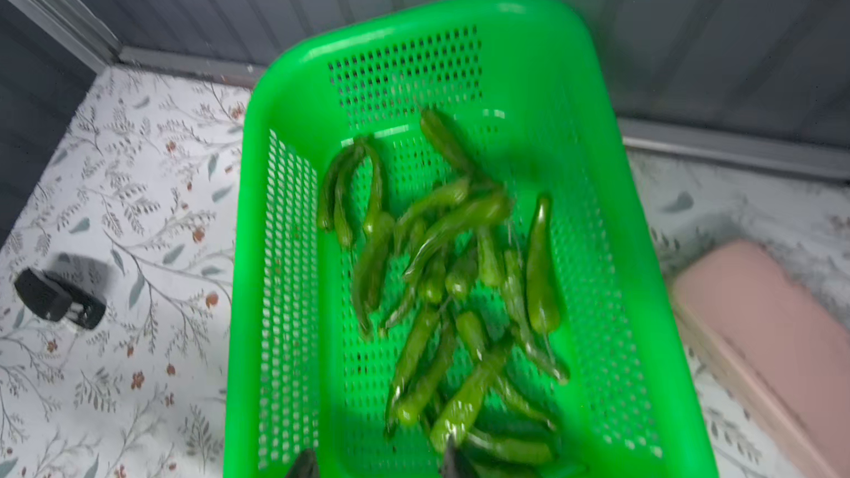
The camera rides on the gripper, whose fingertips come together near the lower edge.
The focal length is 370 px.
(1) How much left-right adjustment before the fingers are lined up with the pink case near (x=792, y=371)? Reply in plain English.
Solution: The horizontal offset in the image from the tool tip to the pink case near (x=792, y=371) is 25.3cm right.
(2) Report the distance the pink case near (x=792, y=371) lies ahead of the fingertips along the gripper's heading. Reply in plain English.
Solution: Looking down the gripper's axis, the fingertips are behind the pink case near (x=792, y=371) by 11.8cm.
